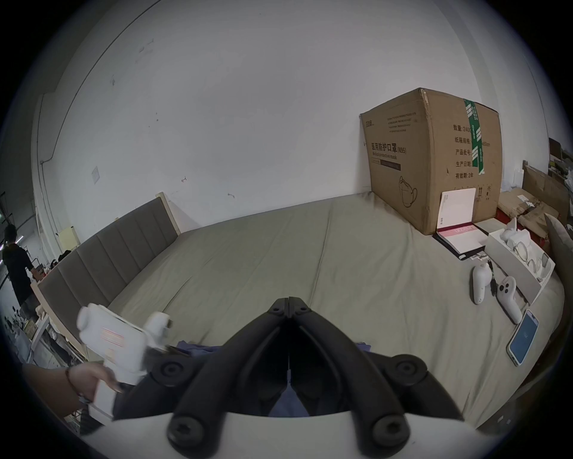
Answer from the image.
From where the camera sits, does pixel 283,215 lie nearer than pixel 394,297? (Y/N)
Answer:
N
Check if pixel 323,176 is closer to camera than pixel 421,171. (Y/N)
Answer:
N
Tell me the distance between the camera and pixel 234,135.
Answer:
92 cm
distance camera pixel 256,282
Answer:
50 cm
How far does pixel 411,214 lie from the point of view of this shot?
Answer:
56 cm
How distant is pixel 394,297 from pixel 411,214?
Answer:
41 cm
